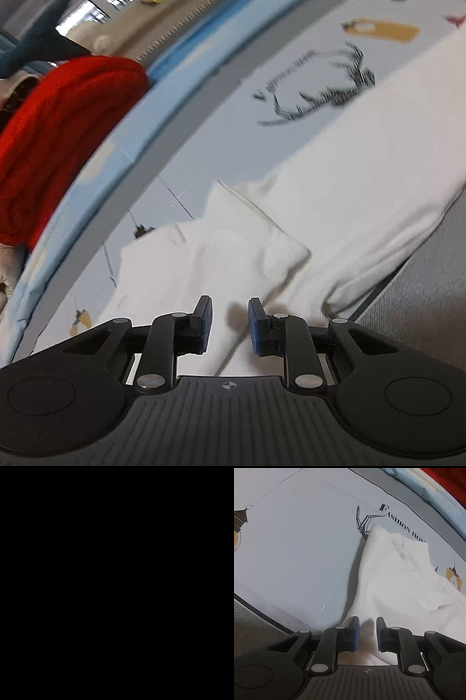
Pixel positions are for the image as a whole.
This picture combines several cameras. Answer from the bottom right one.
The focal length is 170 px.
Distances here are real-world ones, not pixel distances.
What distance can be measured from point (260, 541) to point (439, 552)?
329 mm

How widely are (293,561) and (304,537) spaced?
0.124 ft

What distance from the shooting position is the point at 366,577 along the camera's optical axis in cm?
20.1

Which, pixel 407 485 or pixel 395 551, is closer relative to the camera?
pixel 395 551

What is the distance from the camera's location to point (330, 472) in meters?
0.26

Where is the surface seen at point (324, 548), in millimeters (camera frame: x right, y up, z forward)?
(-33, 46, 208)

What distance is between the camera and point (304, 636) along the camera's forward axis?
0.09 m

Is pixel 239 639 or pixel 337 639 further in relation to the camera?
pixel 239 639

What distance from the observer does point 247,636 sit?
141mm

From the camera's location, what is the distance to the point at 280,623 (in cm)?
15.9

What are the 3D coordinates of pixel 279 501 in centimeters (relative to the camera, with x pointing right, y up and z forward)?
(-10.5, 11.7, 20.2)

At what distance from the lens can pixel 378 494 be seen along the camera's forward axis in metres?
0.29

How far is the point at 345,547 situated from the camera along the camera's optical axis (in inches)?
8.65

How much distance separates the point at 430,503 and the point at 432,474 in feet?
0.61

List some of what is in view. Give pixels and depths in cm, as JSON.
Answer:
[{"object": "white garment", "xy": [395, 576], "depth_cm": 22.5}, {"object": "pale printed bedsheet", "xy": [285, 532], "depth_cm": 19.2}, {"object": "light blue sheet", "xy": [418, 477], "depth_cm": 35.8}]

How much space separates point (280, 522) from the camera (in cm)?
19.4

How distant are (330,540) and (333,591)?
0.07 metres
